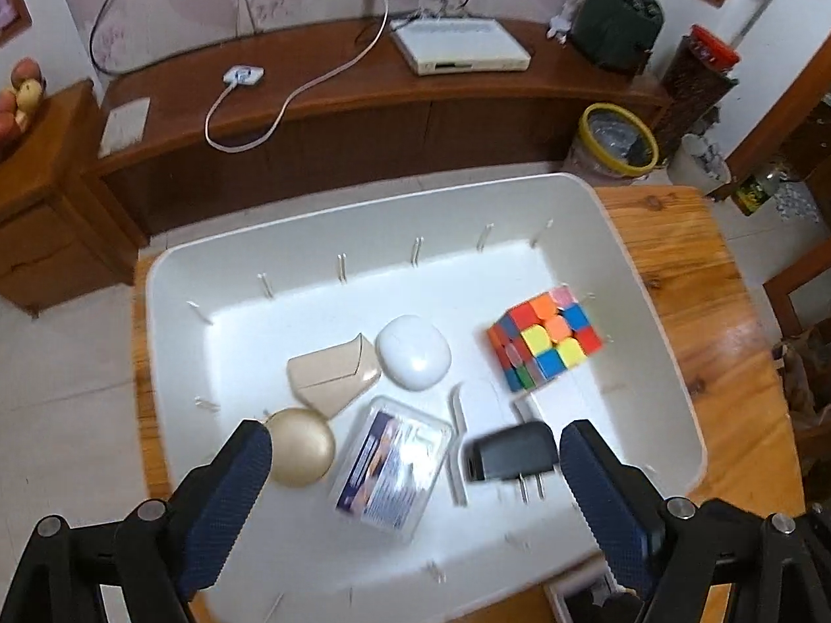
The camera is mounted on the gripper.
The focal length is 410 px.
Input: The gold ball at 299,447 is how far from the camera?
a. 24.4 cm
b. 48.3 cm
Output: a
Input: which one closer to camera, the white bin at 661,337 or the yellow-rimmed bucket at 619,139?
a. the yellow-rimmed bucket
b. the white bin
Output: b
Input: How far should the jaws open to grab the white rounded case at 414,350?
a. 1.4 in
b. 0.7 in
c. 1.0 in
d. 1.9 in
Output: d
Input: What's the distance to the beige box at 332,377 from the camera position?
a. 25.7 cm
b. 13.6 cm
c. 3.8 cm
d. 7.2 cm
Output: a
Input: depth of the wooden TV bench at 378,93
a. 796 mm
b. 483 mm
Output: a
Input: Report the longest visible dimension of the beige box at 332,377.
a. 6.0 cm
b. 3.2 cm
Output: a
